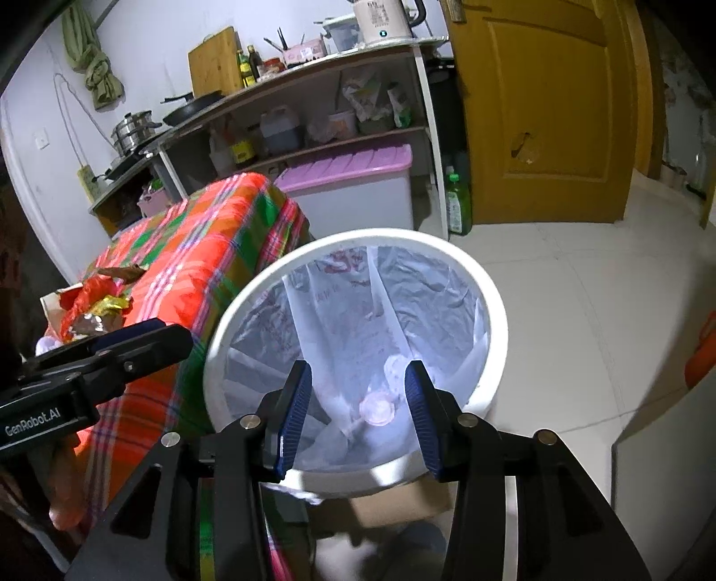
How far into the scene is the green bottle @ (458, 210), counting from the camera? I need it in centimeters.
About 91 cm.
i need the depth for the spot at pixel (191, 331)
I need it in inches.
About 8 in from the camera.
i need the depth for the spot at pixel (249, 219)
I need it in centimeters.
It's 35 cm away.
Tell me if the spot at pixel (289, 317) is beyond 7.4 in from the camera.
Yes.
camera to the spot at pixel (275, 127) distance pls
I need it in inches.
Approximately 38 in.
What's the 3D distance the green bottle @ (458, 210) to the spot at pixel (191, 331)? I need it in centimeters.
They're about 94 cm apart.
